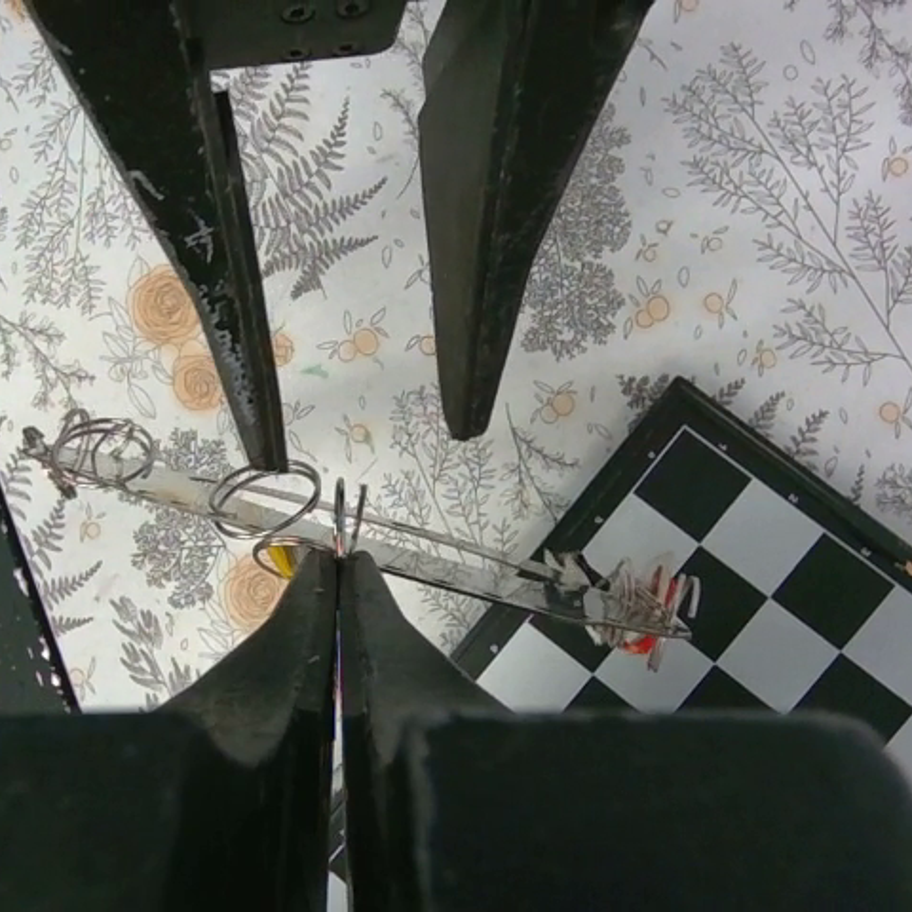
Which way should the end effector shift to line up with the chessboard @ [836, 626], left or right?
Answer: right
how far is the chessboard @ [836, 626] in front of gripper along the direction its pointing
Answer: 8.4 centimeters
